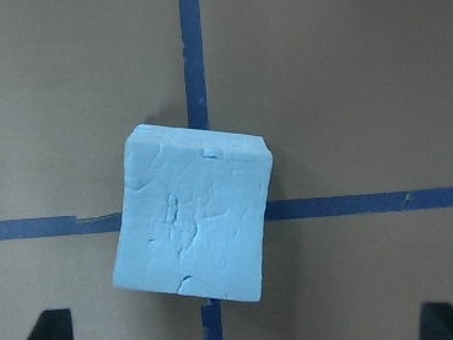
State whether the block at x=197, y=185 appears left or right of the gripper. left
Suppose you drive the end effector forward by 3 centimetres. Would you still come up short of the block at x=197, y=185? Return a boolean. true
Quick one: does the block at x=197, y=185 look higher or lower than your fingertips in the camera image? higher
